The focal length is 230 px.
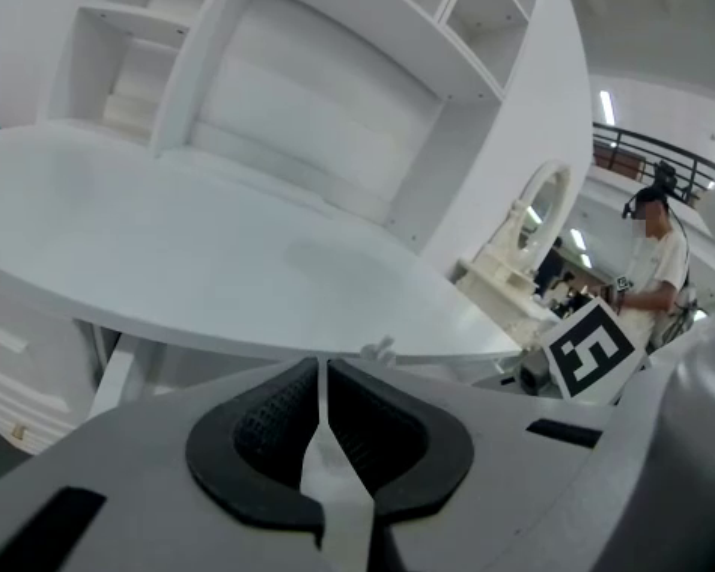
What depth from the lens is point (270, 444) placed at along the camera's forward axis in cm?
7.4

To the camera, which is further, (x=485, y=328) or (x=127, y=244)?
(x=485, y=328)

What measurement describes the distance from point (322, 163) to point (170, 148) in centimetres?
41.4

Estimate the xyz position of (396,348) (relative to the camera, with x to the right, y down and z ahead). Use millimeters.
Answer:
(37, 58, 215)

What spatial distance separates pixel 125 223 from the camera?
0.130 m

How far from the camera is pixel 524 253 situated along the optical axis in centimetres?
136.7

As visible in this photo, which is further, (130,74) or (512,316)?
(512,316)

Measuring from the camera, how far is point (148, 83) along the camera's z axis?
270mm

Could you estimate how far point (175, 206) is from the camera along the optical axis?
0.194 metres

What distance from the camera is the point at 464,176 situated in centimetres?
56.6

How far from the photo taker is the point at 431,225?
2.111ft

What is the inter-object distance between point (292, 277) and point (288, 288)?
0.021m

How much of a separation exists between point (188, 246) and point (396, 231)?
26.39 inches

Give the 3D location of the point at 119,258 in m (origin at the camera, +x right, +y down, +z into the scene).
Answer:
(-0.163, -0.013, 0.106)

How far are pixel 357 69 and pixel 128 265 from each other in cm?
72.4

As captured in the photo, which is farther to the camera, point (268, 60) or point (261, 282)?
point (268, 60)

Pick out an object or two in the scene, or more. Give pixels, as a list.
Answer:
- person (655,259)

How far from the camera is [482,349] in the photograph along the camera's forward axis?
1.043 ft
